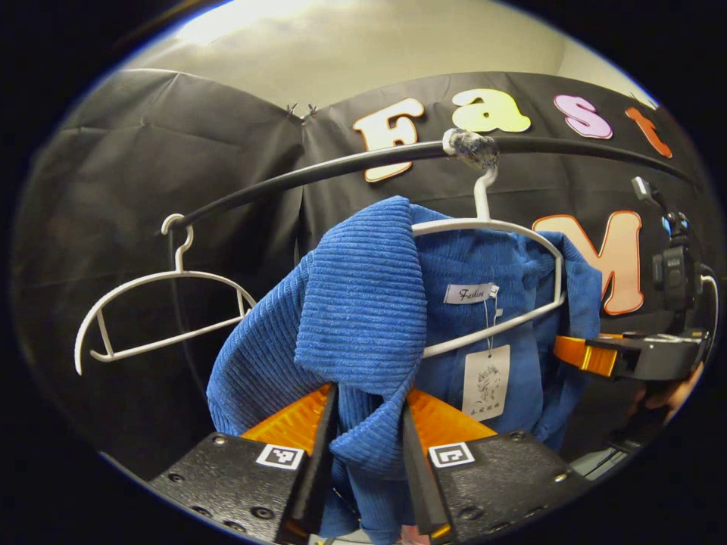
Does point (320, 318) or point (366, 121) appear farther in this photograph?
point (366, 121)

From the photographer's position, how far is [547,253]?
17.5cm

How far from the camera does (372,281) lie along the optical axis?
108 millimetres

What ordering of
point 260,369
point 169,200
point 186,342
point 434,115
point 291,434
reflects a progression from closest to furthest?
point 291,434
point 260,369
point 186,342
point 169,200
point 434,115

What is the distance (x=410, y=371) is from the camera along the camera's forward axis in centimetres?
10.0

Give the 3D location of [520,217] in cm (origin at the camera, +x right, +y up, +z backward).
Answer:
(36.5, 14.7, -46.6)

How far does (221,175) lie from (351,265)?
0.59 m

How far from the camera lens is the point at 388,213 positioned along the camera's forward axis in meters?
0.12

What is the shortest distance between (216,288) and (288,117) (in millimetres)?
744

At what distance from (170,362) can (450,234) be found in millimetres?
605

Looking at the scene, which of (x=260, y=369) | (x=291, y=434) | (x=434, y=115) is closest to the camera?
(x=291, y=434)

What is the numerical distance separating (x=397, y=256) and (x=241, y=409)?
13.1cm

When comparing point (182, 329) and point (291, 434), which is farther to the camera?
point (182, 329)

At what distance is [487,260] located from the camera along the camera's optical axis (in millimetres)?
150

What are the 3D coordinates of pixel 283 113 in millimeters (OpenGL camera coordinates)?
(-305, 686, -692)

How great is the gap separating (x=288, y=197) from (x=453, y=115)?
1.912 ft

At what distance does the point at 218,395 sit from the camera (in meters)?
0.10

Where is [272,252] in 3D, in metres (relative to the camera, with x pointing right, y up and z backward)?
(-0.274, 0.069, -0.689)

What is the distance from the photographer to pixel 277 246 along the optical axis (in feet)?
2.31

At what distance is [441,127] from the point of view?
54.0 centimetres

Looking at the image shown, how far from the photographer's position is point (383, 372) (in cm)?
9.7

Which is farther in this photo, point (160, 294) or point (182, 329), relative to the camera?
point (160, 294)

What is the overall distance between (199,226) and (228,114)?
0.40 m
